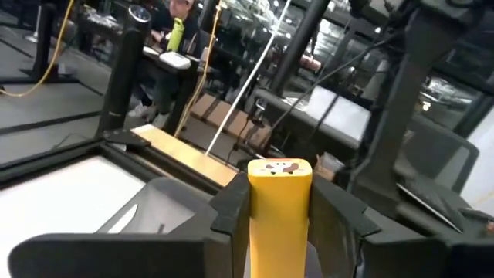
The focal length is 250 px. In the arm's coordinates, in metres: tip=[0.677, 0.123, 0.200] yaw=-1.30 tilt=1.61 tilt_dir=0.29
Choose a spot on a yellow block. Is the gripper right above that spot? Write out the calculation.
Yellow block: pixel (279, 201)
Where the gripper would land: below the picture
Offset right in the picture ≈ 0.001 m
Offset up in the picture ≈ -0.016 m (measured parallel to the ground, though from here the point appears above the landing spot)
Picture right, in the arm's axes = (cos(yaw), sin(yaw)) = (cos(-1.30), sin(-1.30)) = (0.267, -0.964)
Picture up, in the arm's axes = (-sin(yaw), cos(yaw)) = (0.964, 0.267)
Move = offset right · picture right + offset up · picture up = 0.001 · (0.267, -0.964) + (-0.016) · (0.964, 0.267) = (-0.015, -0.005) m
Target = tip + move = (0.677, 0.123) + (-0.015, -0.005) = (0.662, 0.118) m
Length of the move = √((-0.015)² + (-0.005)²) = 0.016 m
Lined up (within 0.02 m)? 0.016 < 0.02, so yes
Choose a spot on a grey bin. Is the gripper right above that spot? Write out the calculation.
Grey bin: pixel (157, 202)
Where the gripper would land: below the picture
Offset right in the picture ≈ -0.063 m
Offset up in the picture ≈ 0.142 m
Picture right, in the arm's axes = (cos(yaw), sin(yaw)) = (cos(-1.30), sin(-1.30)) = (0.267, -0.964)
Picture up, in the arm's axes = (-sin(yaw), cos(yaw)) = (0.964, 0.267)
Move = offset right · picture right + offset up · picture up = -0.063 · (0.267, -0.964) + 0.142 · (0.964, 0.267) = (0.120, 0.099) m
Target = tip + move = (0.677, 0.123) + (0.120, 0.099) = (0.797, 0.222) m
Length of the move = √(0.120² + 0.099²) = 0.156 m
Lined up (within 0.02 m)? 0.156 ≥ 0.02, so no
